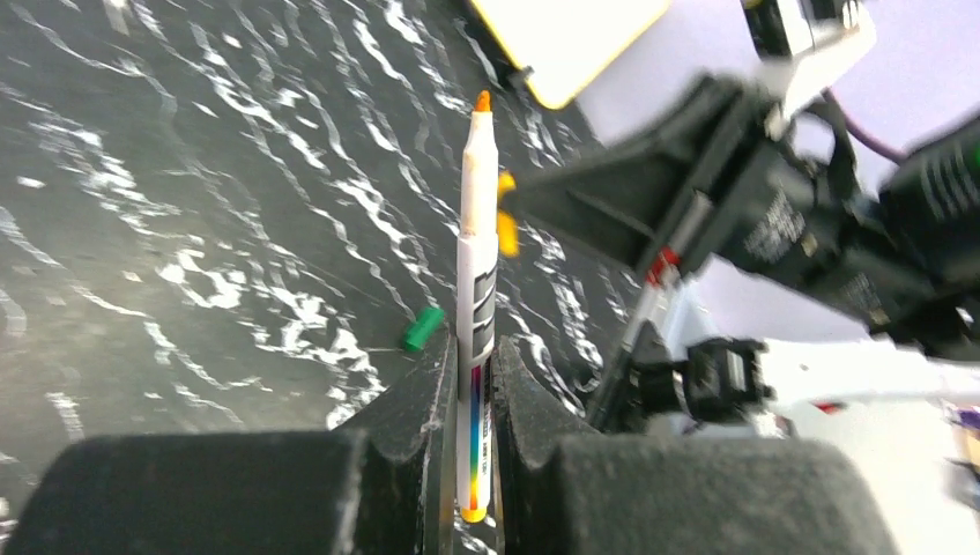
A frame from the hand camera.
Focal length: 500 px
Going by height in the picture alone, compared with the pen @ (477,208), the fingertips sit lower.
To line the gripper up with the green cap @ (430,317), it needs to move 0.038m to the left.
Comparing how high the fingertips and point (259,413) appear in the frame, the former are higher.
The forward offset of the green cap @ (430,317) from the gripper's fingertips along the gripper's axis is 0.147m.
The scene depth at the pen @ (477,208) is 0.114m.
